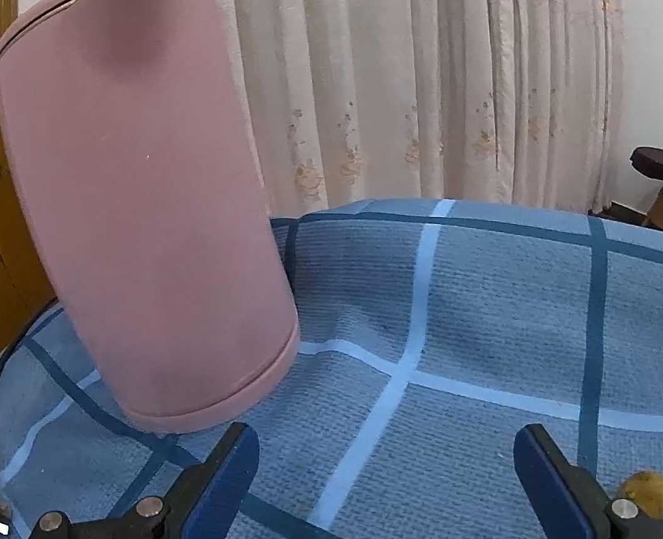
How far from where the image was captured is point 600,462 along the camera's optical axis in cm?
12.7

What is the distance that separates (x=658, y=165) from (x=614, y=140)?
1.869ft

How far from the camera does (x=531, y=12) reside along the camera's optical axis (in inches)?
42.56

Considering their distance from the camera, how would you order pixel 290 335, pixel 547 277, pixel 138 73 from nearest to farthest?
pixel 138 73 < pixel 547 277 < pixel 290 335

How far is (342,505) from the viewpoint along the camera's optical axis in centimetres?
13.8

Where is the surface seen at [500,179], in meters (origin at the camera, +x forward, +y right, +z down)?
(1.276, 0.601, -0.345)

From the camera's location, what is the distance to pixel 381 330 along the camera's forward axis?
0.763 ft

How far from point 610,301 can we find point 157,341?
0.786 ft

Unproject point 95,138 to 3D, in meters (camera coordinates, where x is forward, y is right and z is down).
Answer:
(0.123, -0.093, -0.054)

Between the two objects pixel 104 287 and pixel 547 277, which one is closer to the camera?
pixel 104 287

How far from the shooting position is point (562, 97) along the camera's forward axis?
137.9 centimetres

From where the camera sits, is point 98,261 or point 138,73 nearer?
point 138,73

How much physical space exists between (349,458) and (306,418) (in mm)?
33

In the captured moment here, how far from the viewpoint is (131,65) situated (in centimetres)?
11.9

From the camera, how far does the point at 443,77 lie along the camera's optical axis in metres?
1.058

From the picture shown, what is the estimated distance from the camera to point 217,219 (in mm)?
169

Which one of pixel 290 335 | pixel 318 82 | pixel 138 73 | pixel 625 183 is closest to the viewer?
pixel 138 73

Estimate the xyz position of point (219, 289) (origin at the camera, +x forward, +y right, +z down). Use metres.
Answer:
(0.177, -0.053, 0.008)

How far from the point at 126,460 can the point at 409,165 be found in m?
1.047

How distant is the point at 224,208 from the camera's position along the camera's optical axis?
0.565 ft

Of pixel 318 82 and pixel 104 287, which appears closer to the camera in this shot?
pixel 104 287

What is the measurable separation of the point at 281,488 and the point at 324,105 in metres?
0.897

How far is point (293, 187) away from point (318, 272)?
68.1 cm
